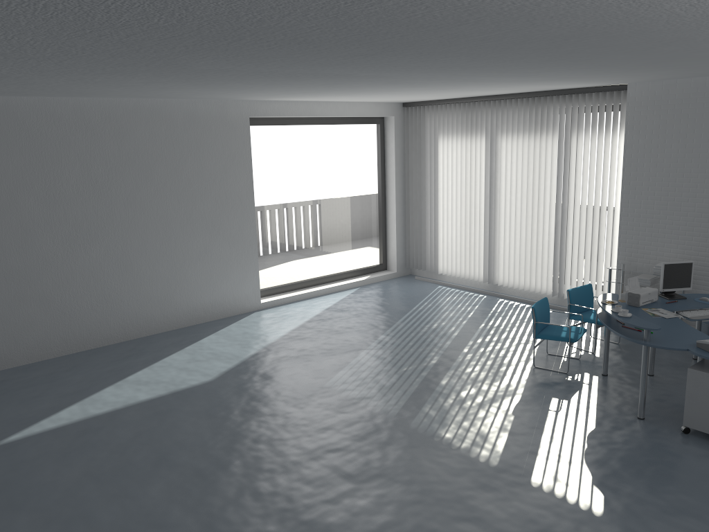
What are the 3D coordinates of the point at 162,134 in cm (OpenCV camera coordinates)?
(-259, -178, 829)

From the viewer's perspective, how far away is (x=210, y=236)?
897 centimetres

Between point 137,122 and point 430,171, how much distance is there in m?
5.03

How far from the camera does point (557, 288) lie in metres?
9.39

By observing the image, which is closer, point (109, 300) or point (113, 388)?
point (113, 388)

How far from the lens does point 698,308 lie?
6.53 m

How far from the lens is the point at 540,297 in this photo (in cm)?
970

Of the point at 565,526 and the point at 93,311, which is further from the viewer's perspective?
the point at 93,311

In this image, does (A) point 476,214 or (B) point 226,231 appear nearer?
(B) point 226,231

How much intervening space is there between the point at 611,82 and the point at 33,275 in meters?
7.56

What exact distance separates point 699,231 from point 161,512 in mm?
6816

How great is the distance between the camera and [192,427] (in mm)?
5780

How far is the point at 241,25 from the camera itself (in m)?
3.11

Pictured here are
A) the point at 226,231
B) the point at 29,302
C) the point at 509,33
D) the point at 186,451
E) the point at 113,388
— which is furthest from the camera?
the point at 226,231

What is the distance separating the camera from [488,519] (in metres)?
4.28

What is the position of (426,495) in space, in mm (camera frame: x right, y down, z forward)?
(540, 1713, 4583)

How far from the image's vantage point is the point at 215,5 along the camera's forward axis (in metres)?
2.62

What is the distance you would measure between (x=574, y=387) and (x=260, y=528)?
370 cm

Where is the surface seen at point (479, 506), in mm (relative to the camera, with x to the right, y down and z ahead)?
(903, 1733, 4437)

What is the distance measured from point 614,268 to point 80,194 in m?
6.91

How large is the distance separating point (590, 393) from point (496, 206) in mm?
4303

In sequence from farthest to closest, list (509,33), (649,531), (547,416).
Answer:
(547,416) → (649,531) → (509,33)

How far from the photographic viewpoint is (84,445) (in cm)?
550
